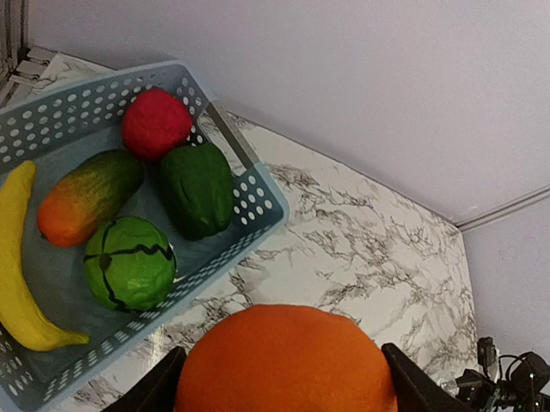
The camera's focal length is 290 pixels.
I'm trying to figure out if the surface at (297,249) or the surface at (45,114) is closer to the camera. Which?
the surface at (45,114)
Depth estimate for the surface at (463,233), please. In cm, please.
around 85.6 centimeters
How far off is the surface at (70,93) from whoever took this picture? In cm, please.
around 19.3 centimeters
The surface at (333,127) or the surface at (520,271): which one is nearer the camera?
the surface at (333,127)
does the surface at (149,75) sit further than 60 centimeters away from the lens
nope
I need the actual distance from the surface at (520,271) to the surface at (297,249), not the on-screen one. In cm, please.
around 77.5 centimeters
